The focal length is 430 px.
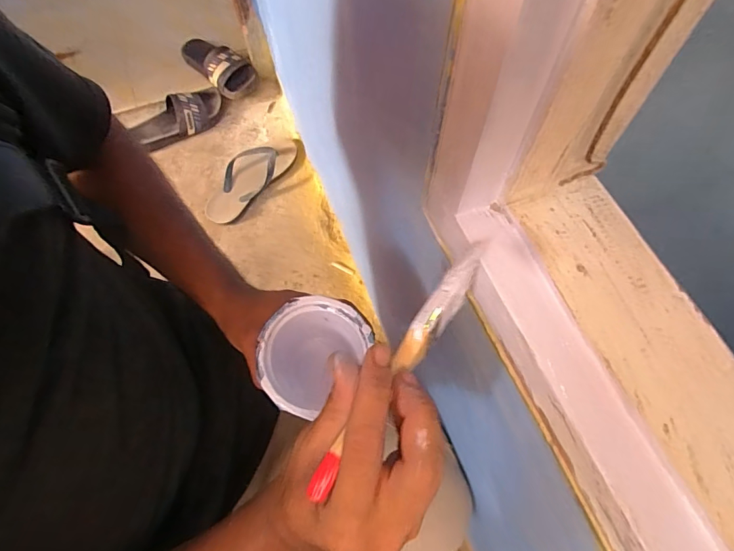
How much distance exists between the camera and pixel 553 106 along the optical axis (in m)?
0.218

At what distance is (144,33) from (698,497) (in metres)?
1.500

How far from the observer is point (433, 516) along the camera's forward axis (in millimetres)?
510

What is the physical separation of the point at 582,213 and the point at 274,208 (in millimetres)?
759

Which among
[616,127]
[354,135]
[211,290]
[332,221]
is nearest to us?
[616,127]

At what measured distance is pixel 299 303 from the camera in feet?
1.130

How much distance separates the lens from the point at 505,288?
0.900ft

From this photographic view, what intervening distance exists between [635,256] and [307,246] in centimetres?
70.5

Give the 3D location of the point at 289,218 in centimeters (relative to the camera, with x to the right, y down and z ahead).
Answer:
(-17.0, -12.5, 93.9)

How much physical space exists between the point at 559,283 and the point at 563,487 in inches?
5.24

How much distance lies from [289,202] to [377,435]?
2.629 feet

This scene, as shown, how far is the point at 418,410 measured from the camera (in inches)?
8.58

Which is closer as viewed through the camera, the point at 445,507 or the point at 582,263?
the point at 582,263

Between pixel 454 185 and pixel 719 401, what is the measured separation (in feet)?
0.633

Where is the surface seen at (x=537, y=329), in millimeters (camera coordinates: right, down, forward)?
(104, 33, 260)

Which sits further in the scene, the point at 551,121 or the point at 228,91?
the point at 228,91

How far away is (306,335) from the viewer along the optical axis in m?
0.426

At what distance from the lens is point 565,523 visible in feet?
0.952

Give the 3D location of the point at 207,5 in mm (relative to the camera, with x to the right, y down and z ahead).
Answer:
(-461, -777, 1228)

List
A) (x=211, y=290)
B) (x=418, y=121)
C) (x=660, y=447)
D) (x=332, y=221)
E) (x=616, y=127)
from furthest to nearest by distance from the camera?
1. (x=332, y=221)
2. (x=211, y=290)
3. (x=418, y=121)
4. (x=616, y=127)
5. (x=660, y=447)

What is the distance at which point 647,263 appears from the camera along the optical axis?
0.882 feet

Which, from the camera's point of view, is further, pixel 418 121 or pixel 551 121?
pixel 418 121

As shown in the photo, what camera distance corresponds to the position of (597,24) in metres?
0.181
